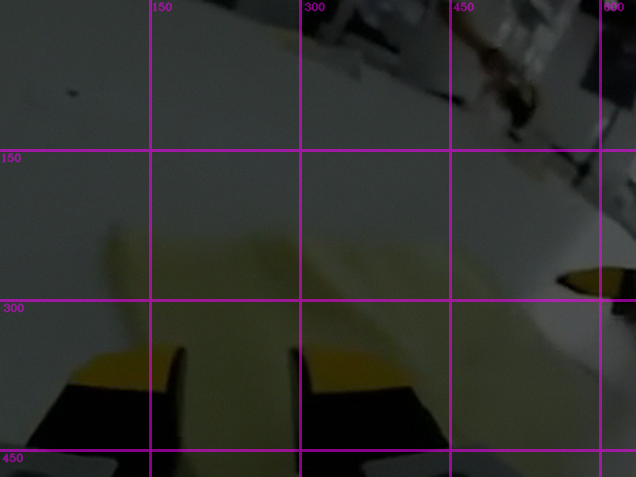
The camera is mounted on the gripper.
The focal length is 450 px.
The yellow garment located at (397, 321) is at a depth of 28.5 centimeters.
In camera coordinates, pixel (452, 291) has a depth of 35.5 centimeters.
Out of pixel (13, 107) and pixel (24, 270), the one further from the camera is pixel (13, 107).
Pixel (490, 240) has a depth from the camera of 53.3 centimeters.
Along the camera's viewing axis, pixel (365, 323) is 26.7 centimeters out.
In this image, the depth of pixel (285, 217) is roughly 32.1 centimeters.
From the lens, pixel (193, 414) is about 16.0 centimeters away.
